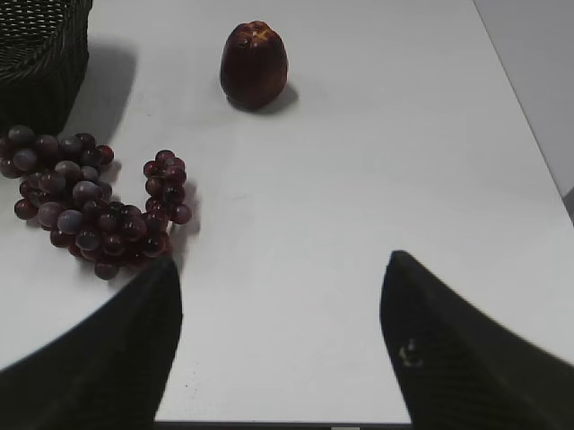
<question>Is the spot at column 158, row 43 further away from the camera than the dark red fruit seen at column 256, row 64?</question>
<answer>Yes.</answer>
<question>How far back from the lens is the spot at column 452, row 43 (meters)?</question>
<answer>0.501 m.</answer>
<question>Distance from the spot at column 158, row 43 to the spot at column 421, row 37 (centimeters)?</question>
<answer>30.2 cm.</answer>
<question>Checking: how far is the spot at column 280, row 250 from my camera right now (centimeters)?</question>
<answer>34.5 cm.</answer>
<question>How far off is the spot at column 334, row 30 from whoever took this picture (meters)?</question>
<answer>0.522 m.</answer>
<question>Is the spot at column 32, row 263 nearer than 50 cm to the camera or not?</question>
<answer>Yes.</answer>
